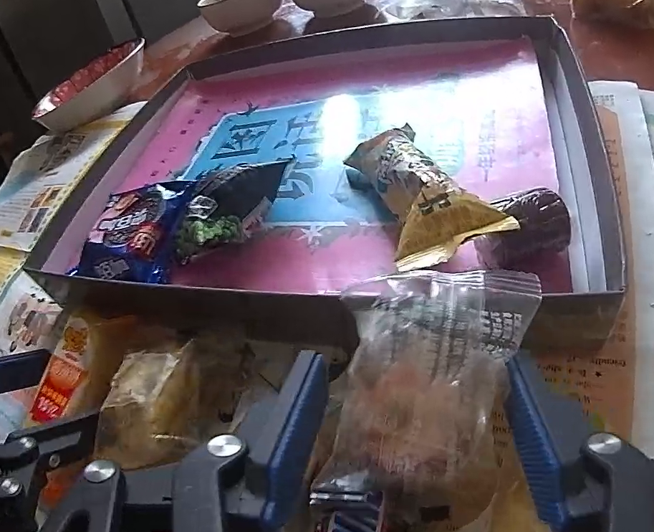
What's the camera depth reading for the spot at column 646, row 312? It's roughly 137mm from the lens.
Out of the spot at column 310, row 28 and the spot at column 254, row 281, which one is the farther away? The spot at column 310, row 28 sits farther back.
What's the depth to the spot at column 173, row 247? Somewhere near 216mm.
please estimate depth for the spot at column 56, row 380 Its depth is about 173mm.
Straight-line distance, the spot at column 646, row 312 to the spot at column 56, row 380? 256mm or so.
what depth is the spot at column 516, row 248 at Roughly 138mm from the viewpoint.
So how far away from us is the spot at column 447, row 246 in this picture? It's about 130mm away.
